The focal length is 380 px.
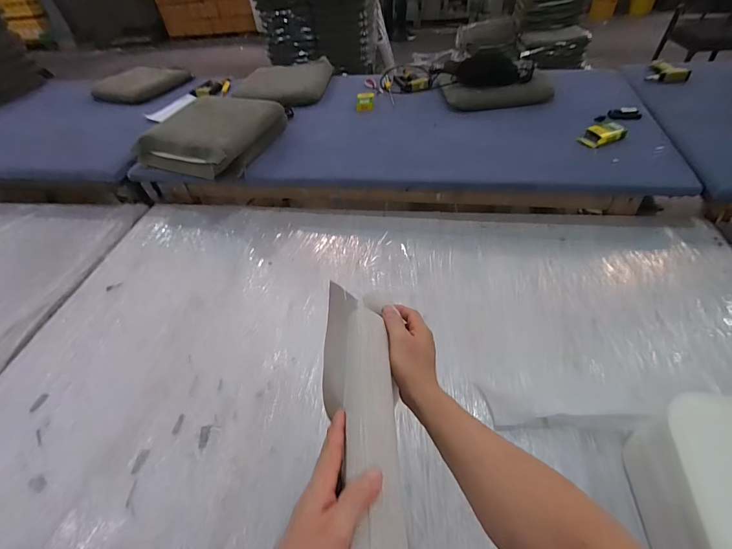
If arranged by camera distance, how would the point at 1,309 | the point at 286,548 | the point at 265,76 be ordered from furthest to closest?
the point at 265,76
the point at 1,309
the point at 286,548

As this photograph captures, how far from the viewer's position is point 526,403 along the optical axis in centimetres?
83.4

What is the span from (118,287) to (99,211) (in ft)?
1.77

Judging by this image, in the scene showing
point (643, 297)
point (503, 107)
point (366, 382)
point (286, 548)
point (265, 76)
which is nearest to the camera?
point (286, 548)

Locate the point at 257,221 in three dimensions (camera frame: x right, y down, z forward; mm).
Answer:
(-407, -197, 1409)

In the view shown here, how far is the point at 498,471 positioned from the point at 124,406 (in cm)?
91.3

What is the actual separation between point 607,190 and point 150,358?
1449 millimetres

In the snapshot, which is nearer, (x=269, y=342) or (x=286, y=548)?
(x=286, y=548)

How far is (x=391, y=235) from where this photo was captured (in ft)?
4.21

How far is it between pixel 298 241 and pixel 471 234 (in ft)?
1.93

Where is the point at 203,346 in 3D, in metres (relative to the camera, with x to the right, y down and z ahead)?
(-0.448, 0.197, 1.038)

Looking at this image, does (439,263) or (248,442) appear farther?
(439,263)

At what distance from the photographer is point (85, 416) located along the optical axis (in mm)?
921

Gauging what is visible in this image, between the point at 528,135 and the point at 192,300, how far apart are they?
1365 millimetres

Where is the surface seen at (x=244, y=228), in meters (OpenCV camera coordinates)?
(-0.444, -0.170, 1.381)

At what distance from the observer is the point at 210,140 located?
1350 millimetres

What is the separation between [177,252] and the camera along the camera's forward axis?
1308mm

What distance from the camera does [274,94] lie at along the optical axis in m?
1.81

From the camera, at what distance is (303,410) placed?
2.911 ft

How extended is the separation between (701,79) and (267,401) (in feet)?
6.54

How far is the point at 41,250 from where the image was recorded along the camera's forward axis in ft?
4.55

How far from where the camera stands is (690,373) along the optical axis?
86.1 centimetres

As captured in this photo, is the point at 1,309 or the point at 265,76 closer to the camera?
the point at 1,309
